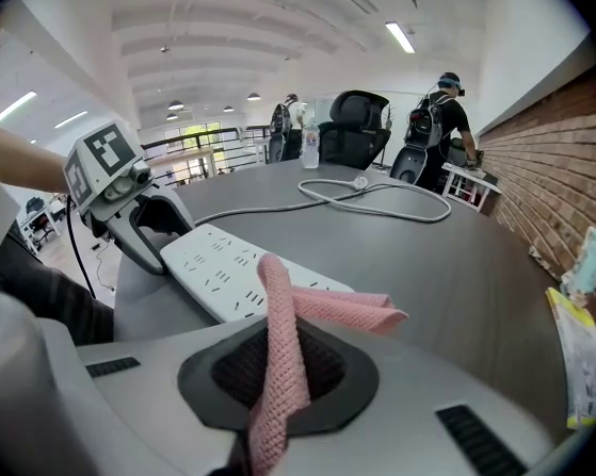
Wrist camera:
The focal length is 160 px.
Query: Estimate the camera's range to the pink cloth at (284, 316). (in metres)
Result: 0.088 metres
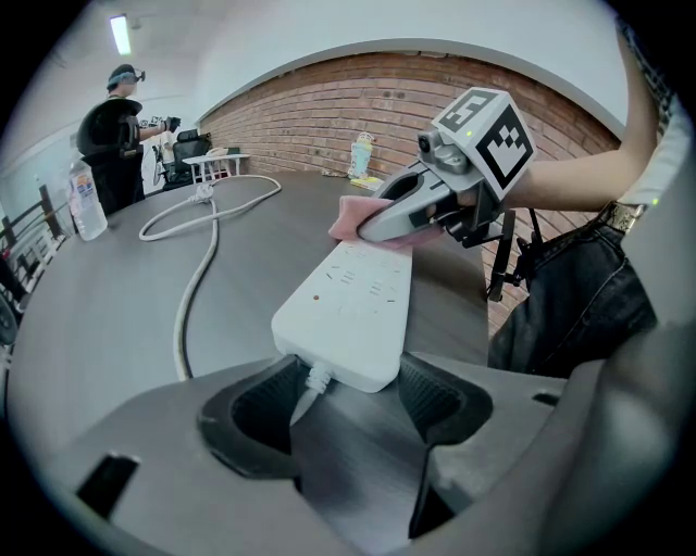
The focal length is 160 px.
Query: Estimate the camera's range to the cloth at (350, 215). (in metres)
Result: 0.166 metres
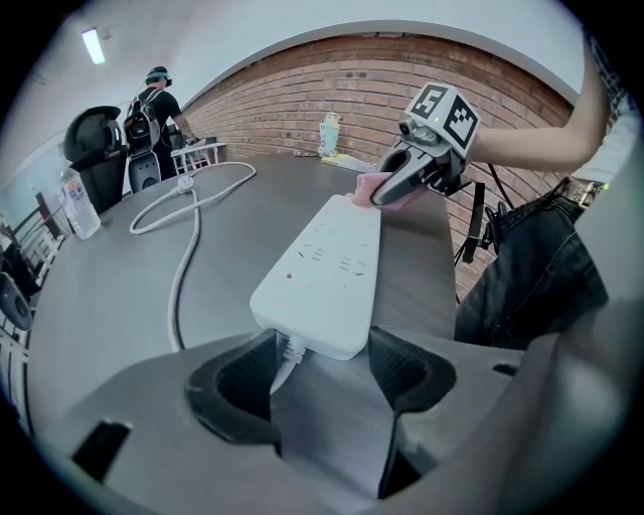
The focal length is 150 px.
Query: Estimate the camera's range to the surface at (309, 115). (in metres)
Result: 0.699 metres
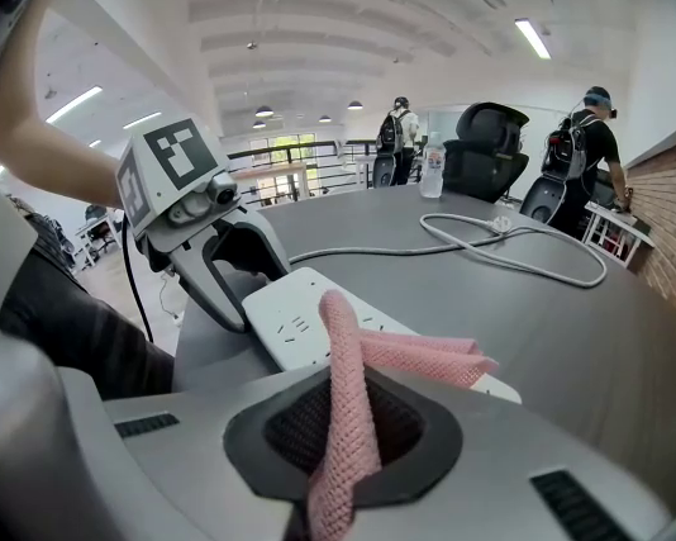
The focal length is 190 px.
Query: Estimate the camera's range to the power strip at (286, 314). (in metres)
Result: 0.156 metres
